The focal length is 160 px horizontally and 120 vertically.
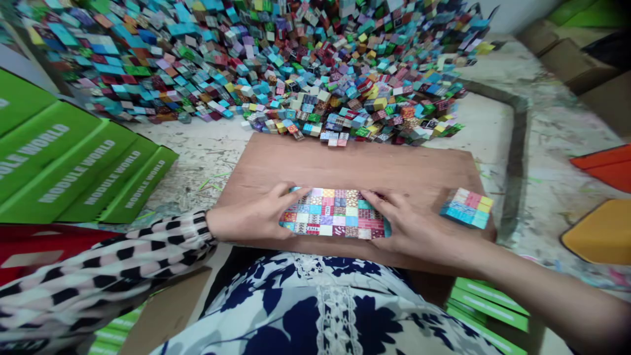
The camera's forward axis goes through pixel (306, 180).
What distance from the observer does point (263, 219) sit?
204 mm

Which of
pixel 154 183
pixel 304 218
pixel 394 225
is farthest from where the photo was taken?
pixel 154 183

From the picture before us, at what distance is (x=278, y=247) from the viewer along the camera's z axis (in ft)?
0.927

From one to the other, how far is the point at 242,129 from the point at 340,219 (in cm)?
38.6

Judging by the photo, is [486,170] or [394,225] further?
[486,170]

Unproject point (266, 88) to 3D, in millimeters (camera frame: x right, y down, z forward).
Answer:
(-108, -325, 419)

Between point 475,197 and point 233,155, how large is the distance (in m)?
0.521

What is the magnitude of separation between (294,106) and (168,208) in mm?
394

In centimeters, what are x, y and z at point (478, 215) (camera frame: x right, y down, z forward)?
(30.6, 8.3, 27.8)

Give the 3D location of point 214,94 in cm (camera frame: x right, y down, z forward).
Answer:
(-23.2, -28.7, 39.6)

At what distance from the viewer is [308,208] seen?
26.8cm

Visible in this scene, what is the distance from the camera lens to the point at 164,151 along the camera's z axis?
0.350m

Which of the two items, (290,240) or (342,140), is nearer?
(290,240)

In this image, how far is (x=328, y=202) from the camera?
0.887 feet

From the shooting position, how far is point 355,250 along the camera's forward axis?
271 millimetres

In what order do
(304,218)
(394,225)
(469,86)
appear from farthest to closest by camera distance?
(469,86)
(304,218)
(394,225)

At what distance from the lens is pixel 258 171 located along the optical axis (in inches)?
13.98

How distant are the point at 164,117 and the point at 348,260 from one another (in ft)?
2.071

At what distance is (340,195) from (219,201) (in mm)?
243

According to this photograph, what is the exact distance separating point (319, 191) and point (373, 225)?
0.111 metres

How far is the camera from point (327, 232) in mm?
248

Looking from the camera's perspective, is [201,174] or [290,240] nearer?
[290,240]

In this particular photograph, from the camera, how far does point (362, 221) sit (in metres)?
0.255
